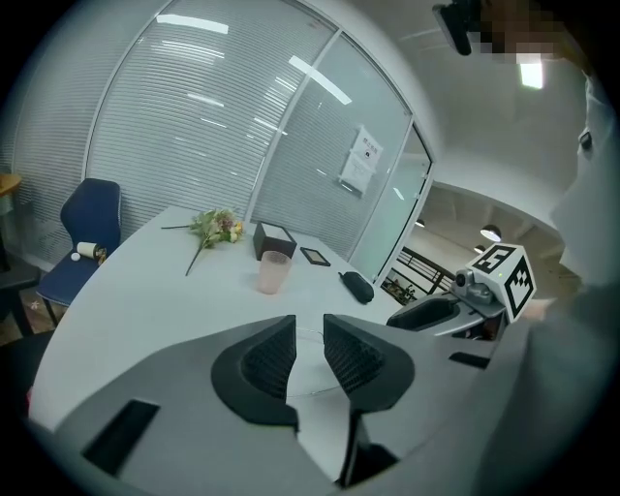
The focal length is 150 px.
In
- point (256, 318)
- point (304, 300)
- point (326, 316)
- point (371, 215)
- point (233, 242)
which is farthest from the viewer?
point (371, 215)

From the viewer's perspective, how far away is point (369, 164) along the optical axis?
109.5 cm

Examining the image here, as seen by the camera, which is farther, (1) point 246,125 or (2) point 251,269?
(1) point 246,125

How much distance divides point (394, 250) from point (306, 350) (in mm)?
2257

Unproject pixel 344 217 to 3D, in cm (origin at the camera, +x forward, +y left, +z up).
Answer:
(124.2, -30.7, 24.8)

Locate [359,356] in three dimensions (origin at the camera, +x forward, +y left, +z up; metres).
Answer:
(0.061, -0.026, -0.056)

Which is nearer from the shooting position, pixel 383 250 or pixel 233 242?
pixel 233 242

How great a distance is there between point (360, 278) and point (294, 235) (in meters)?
0.558

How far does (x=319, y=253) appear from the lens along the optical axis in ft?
2.608

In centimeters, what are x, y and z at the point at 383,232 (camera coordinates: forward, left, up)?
(175.3, -94.7, 16.5)

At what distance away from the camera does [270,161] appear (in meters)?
0.777

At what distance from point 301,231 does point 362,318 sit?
79.1 centimetres

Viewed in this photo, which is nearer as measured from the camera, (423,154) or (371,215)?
(371,215)

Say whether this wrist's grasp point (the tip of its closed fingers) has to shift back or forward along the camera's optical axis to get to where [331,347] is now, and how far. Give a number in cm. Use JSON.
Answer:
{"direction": "back", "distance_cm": 2.1}

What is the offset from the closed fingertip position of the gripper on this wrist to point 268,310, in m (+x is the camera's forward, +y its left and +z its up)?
(0.203, 0.100, -0.095)

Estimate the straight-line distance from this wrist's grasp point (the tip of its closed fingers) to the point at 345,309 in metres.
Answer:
0.362

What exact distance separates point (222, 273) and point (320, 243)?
29.89 inches

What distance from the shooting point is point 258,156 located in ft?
2.391

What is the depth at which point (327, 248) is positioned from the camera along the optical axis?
3.300ft

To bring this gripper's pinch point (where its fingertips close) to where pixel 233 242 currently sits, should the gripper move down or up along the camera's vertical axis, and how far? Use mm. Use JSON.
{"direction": "up", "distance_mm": 66}

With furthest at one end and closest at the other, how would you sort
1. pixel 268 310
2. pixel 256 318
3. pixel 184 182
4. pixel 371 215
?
1. pixel 371 215
2. pixel 184 182
3. pixel 268 310
4. pixel 256 318

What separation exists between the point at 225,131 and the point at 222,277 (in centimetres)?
75.6

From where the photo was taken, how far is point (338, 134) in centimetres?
87.4

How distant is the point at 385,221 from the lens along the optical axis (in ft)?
5.482

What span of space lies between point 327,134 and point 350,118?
24.7 cm

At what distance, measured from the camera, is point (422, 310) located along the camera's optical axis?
165mm

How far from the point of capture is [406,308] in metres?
0.181
